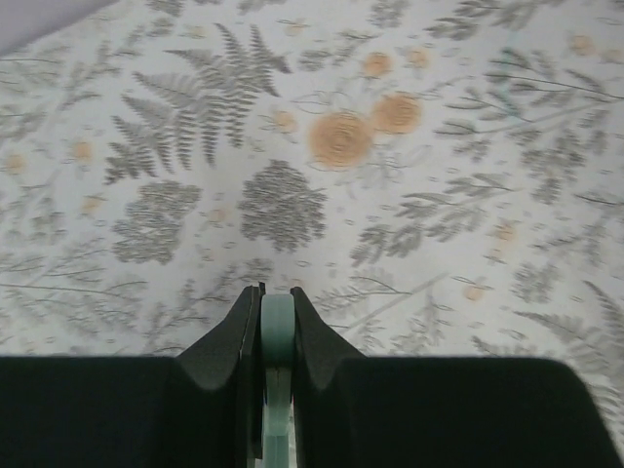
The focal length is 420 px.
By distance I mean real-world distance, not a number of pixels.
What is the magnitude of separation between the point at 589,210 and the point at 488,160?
2.51 inches

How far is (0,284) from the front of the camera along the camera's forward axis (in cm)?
29.3

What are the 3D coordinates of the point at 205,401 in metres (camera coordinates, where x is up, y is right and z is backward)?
(-0.019, -0.012, -0.046)

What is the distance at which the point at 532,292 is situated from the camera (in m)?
0.26

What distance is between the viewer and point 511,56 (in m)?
0.28

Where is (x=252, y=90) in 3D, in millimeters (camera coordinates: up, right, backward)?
(102, -43, -296)

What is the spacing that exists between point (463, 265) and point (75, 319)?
263mm

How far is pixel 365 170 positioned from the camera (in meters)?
0.28

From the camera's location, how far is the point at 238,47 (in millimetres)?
303

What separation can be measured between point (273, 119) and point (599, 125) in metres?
0.20

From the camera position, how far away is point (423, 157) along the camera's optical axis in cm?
27.5

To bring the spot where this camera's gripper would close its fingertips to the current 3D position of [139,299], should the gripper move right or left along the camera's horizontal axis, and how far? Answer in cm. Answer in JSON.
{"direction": "left", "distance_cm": 10.6}

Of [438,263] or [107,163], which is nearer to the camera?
[438,263]

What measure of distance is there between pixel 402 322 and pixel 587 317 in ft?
0.34

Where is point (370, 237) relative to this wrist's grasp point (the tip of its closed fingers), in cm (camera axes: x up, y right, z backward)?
(1.8, 4.9, -12.2)

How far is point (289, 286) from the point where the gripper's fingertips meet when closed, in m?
0.12

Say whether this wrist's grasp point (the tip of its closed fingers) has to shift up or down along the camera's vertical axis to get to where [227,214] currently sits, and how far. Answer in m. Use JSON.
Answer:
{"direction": "up", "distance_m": 0.033}

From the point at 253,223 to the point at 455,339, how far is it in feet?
0.48

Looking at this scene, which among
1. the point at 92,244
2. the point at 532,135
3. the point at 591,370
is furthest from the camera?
the point at 92,244

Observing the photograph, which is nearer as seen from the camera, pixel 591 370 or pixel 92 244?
pixel 591 370

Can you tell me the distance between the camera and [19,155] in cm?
30.9

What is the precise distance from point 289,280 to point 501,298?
0.13 metres

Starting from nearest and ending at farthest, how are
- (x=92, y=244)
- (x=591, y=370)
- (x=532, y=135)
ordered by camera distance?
(x=591, y=370)
(x=532, y=135)
(x=92, y=244)

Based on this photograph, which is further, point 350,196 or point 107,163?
point 107,163

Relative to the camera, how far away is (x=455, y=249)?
0.26 metres

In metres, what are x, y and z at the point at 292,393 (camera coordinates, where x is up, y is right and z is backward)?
(-0.043, -0.006, -0.112)

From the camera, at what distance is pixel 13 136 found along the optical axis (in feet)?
1.02
